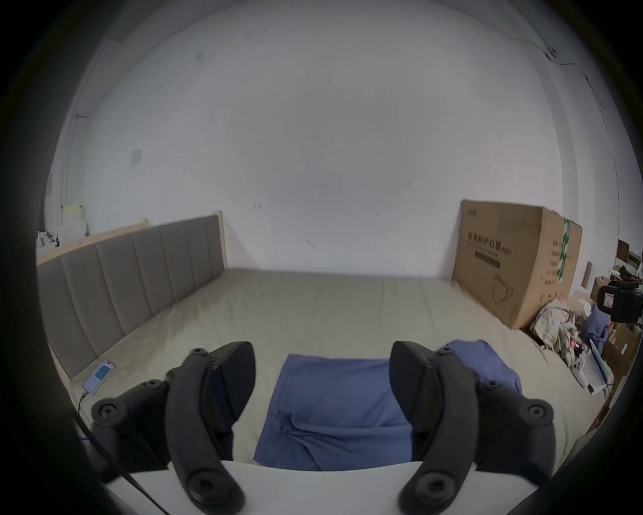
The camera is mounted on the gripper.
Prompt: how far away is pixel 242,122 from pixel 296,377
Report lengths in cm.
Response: 132 centimeters

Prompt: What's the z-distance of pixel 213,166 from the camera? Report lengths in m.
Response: 1.02 meters

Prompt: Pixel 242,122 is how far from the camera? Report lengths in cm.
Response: 92 centimeters

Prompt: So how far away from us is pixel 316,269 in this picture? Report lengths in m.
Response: 1.14 meters

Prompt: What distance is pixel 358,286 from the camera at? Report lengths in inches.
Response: 37 inches

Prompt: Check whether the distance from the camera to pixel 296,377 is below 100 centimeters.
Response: Yes

